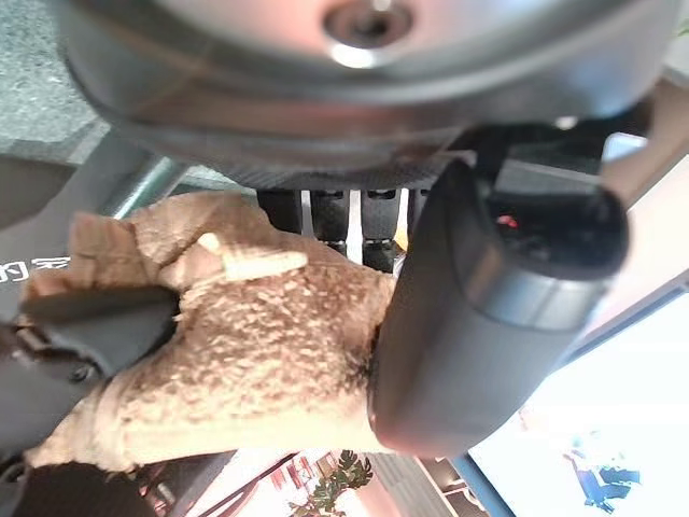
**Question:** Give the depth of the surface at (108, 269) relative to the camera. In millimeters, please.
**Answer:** Roughly 105 mm.

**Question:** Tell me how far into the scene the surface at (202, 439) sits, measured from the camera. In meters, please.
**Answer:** Roughly 0.098 m.

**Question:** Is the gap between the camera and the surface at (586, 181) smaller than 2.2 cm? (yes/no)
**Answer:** No.

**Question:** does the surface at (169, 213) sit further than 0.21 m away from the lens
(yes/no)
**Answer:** No.

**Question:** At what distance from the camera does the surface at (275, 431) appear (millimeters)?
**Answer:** Roughly 94 mm.

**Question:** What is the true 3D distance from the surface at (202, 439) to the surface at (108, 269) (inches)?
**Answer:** Roughly 2.4 in.

